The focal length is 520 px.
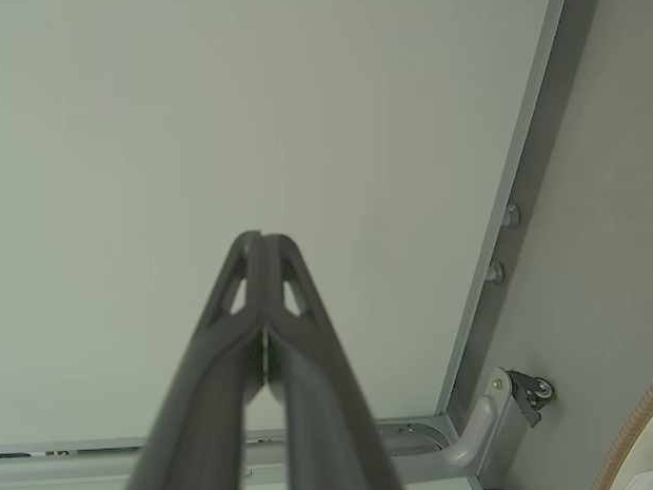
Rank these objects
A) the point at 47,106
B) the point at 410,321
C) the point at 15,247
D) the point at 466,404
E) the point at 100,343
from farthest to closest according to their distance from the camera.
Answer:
the point at 466,404 → the point at 410,321 → the point at 100,343 → the point at 15,247 → the point at 47,106

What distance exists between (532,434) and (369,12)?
0.667 meters

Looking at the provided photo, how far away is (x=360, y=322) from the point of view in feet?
2.789

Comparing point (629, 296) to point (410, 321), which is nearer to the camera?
point (629, 296)

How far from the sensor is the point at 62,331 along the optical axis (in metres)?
0.729

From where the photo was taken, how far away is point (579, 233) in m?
0.729

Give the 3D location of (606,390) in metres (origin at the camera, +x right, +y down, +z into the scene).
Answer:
(0.342, 0.178, 0.704)

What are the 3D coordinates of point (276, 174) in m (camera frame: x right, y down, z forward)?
(-0.066, -0.093, 0.680)

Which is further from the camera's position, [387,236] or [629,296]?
[387,236]

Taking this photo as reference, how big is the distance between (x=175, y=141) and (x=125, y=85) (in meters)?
0.091

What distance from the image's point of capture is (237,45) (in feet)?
1.906

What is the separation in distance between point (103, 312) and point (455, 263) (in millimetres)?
533

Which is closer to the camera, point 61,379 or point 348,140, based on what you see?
point 348,140

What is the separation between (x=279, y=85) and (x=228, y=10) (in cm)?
10.8

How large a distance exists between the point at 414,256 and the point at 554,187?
0.214 meters

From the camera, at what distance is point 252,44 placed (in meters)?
0.585

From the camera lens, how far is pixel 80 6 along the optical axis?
0.518 meters

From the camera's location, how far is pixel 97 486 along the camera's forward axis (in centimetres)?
78.5

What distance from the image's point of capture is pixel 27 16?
0.508 metres

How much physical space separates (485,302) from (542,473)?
10.78 inches

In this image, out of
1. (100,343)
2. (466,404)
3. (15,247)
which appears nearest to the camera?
(15,247)

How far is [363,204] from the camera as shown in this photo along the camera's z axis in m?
0.734

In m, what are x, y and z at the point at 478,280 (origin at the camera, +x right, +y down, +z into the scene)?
(0.232, 0.054, 0.849)
